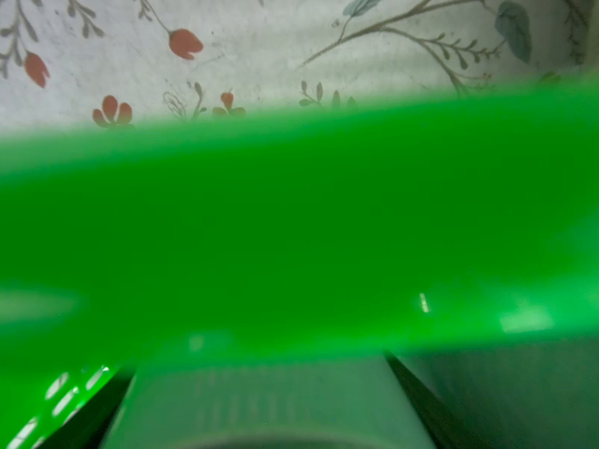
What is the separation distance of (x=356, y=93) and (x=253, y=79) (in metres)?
0.04

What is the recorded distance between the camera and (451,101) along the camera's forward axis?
0.363ft

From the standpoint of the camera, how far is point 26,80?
82 millimetres

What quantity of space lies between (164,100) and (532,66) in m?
0.15

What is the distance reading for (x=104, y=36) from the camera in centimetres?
8.2

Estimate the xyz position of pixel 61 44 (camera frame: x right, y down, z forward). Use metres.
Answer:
(-0.086, -0.062, 0.081)

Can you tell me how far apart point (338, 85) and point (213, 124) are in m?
0.05

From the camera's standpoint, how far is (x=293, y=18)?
0.298 feet

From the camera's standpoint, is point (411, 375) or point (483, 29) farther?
point (483, 29)

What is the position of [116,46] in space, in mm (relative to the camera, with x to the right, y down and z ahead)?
(-67, -61, 84)

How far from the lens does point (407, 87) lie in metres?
0.11

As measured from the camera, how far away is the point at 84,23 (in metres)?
0.08

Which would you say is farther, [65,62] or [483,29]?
[483,29]

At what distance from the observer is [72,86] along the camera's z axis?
0.279 feet

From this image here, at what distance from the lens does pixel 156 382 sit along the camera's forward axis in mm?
66
